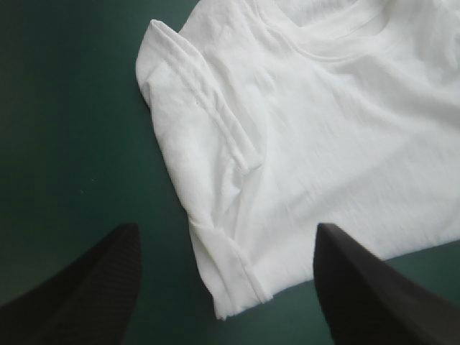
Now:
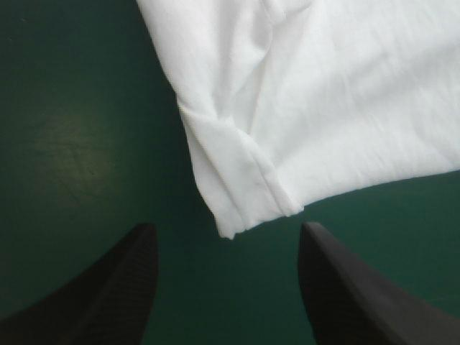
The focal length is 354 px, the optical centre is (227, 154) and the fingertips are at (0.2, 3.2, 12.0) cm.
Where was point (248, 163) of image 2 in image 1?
[234, 258]
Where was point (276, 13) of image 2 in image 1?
[244, 169]
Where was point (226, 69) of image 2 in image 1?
[218, 199]
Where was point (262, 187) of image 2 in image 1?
[243, 277]
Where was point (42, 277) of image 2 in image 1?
out of view
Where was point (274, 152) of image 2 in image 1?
[249, 253]
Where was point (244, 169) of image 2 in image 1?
[232, 262]
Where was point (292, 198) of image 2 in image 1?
[264, 287]
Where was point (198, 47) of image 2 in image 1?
[202, 188]
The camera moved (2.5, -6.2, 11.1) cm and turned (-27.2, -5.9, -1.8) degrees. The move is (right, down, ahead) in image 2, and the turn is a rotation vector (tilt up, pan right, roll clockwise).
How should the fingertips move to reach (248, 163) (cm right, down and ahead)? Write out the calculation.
In image 1: (234, 258)
Lens distortion: small
Corrected for the turn = (234, 258) rotated by (27.2, 5.9, 1.8) degrees = (270, 87)
Parallax in y = 87 - 163 = -76 px
Pixels from centre = 87 - 154 = -67 px
Depth = (focal length * move down - pixels from centre * move ahead) / parallax = (354 * (-6.2) - (-67) * 11.1) / (-76) = (-2194.8 - (-743.7)) / (-76) = -1451.1 / (-76) = 19.1 cm
Right of the camera = (x - centre x) * depth / focal length = (248 - 227) * 19.1 / 354 = 1.1 cm
Down from the camera = (y - centre y) * depth / focal length = (163 - 154) * 19.1 / 354 = 0.5 cm
Offset = (right, down, depth) - fingertips = (1.1, 0.5, 19.1) - (0.2, 3.2, 12.0) = (0.9, -2.7, 7.1) cm
Is that point where the fingertips would close? no
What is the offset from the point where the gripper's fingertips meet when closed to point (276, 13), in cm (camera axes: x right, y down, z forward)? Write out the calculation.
In image 1: (244, 169)
Lens distortion: small
Corrected for the turn = (244, 169) rotated by (27.2, 5.9, 1.8) degrees = (288, -9)
Parallax in y = -9 - 13 = -22 px
Pixels from centre = -9 - 154 = -163 px
Depth = (focal length * move down - pixels from centre * move ahead) / parallax = (354 * (-6.2) - (-163) * 11.1) / (-22) = (-2194.8 - (-1809.3)) / (-22) = -385.5 / (-22) = 17.5 cm
Right of the camera = (x - centre x) * depth / focal length = (276 - 227) * 17.5 / 354 = 2.4 cm
Down from the camera = (y - centre y) * depth / focal length = (13 - 154) * 17.5 / 354 = -7.0 cm
Offset = (right, down, depth) - fingertips = (2.4, -7.0, 17.5) - (0.2, 3.2, 12.0) = (2.2, -10.2, 5.5) cm
Is that point where the fingertips would close? no
